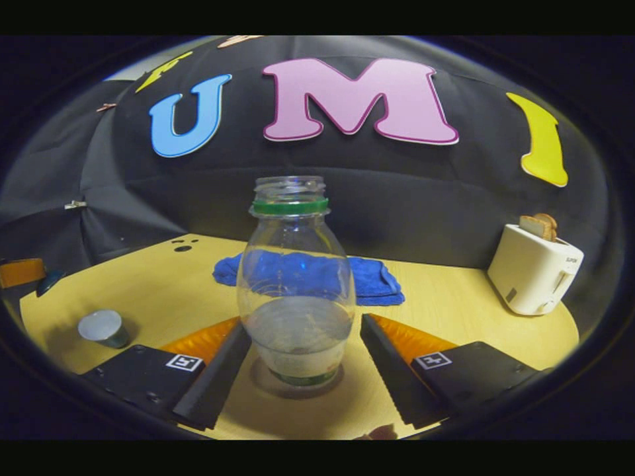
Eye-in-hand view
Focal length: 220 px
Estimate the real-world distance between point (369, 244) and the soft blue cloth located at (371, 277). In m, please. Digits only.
0.153

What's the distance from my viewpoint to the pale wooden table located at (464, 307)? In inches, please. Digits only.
11.9

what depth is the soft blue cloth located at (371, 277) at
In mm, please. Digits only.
378

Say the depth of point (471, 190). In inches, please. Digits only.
15.4

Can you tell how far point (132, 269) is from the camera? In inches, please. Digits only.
15.6

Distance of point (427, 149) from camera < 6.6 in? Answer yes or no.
No.

